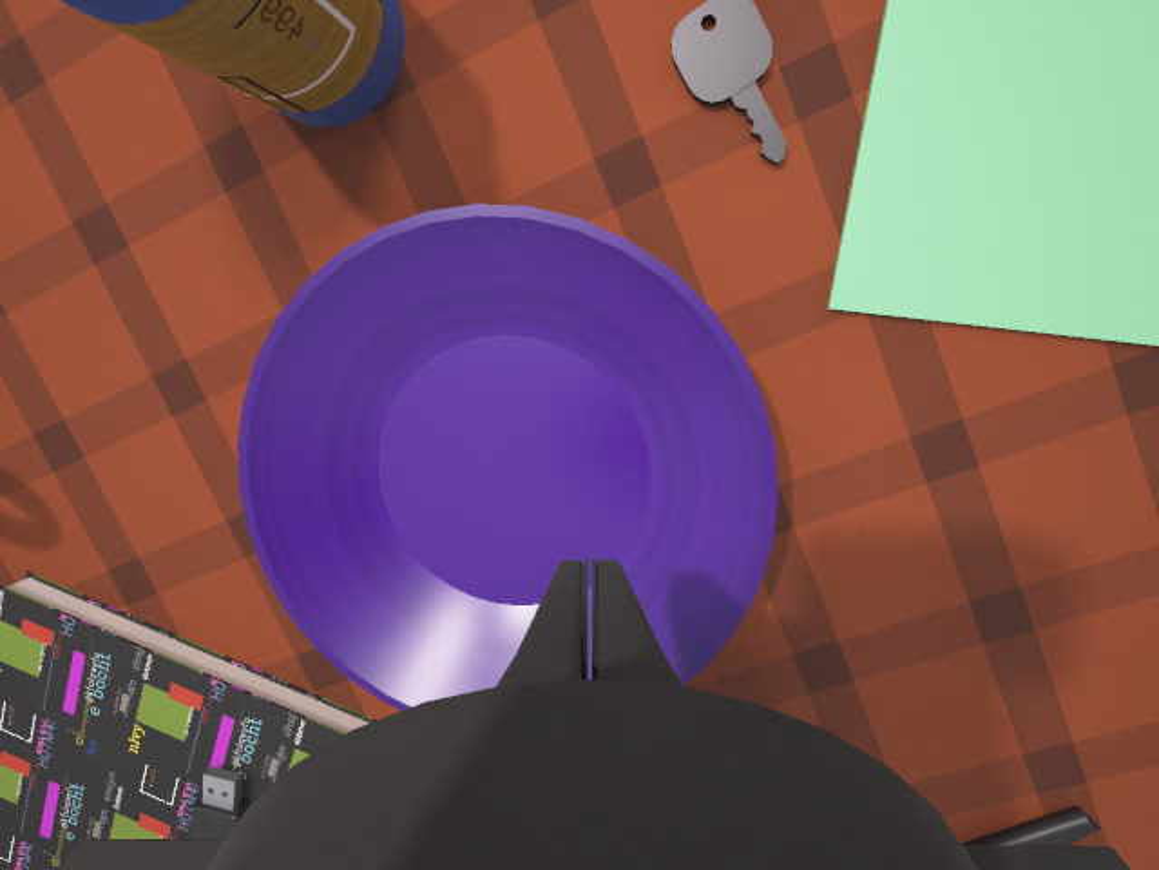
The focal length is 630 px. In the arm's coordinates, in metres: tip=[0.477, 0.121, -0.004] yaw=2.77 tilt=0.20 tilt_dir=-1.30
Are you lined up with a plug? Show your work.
Plug: pixel (218, 805)
Spot straight below the gripper: (617, 486)
Offset right in the picture ≈ -0.138 m
Offset up in the picture ≈ -0.117 m
Picture right, in the arm's axes = (cos(yaw), sin(yaw)) = (cos(2.77), sin(2.77)) = (-0.932, 0.363)
Picture up, in the arm's axes = (-sin(yaw), cos(yaw)) = (-0.363, -0.932)
Move = offset right × picture right + offset up × picture up = -0.138 × (-0.932, 0.363) + (-0.117) × (-0.363, -0.932) = (0.171, 0.059) m
Goal = tip + move = (0.477, 0.121) + (0.171, 0.059) = (0.648, 0.180) m
Distance to move = √(0.171² + 0.059²) = 0.181 m
Lined up (within 0.02 m)? 0.181 ≥ 0.02, so no
